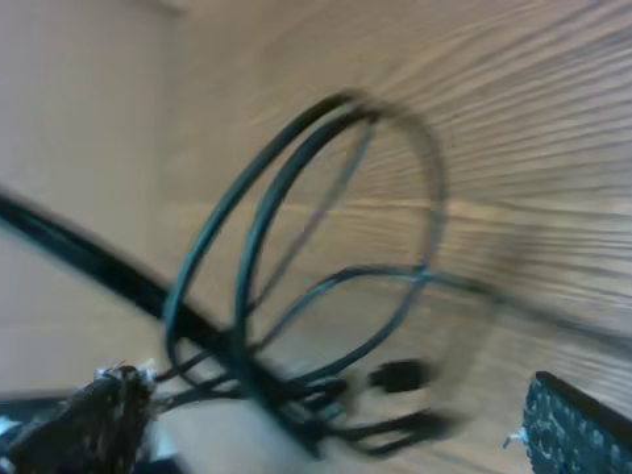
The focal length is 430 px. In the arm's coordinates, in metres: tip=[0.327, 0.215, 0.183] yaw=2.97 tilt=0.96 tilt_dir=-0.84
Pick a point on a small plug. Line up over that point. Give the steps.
Small plug: at (399, 377)
Where the gripper would land: (618, 329)
Gap right in the image ≈ -0.156 m
Gap up in the image ≈ -0.050 m
Image right, in the arm's axes = (cos(yaw), sin(yaw)) = (cos(2.97), sin(2.97)) = (-0.985, 0.171)
Image up, in the arm's axes = (-sin(yaw), cos(yaw)) = (-0.171, -0.985)
Move = gap right × image right + gap up × image up = -0.156 × (-0.985, 0.171) + (-0.050) × (-0.171, -0.985) = (0.162, 0.023) m
Target = tip + move = (0.327, 0.215) + (0.162, 0.023) = (0.489, 0.238) m
Distance to move = √(0.162² + 0.023²) = 0.164 m
Lined up before the move (within 0.02 m)? 0.164 ≥ 0.02, so no
